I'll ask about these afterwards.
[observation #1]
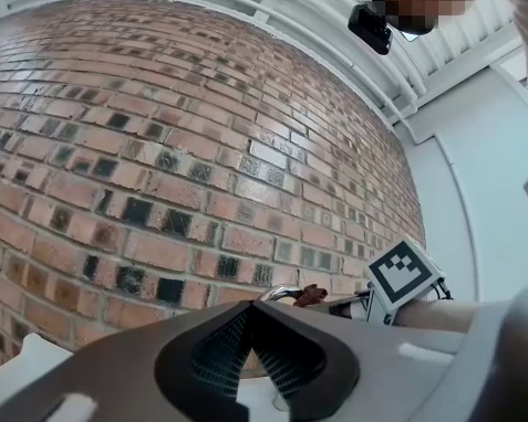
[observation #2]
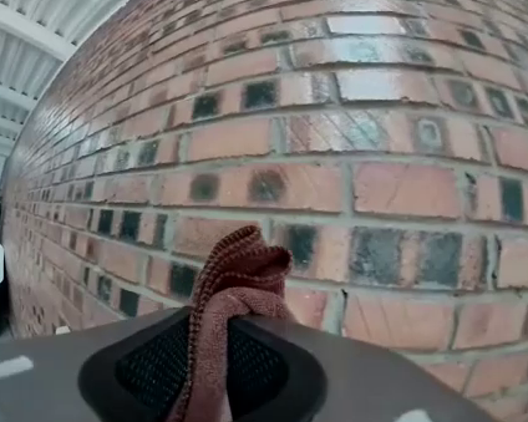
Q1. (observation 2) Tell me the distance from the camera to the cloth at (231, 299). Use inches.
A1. 3.7

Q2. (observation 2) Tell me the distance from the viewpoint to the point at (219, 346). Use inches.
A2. 3.3

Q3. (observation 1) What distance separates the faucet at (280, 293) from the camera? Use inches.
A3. 9.9

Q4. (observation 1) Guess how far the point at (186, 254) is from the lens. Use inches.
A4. 11.0

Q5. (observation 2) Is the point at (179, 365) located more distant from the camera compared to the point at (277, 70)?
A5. Nope

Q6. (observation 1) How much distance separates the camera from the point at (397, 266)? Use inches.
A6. 6.1

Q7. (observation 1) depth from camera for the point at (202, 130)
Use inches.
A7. 14.5

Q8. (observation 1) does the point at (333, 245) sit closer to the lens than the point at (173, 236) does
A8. Nope

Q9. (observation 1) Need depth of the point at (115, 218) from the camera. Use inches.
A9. 9.2

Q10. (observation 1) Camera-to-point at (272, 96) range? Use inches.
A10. 21.2

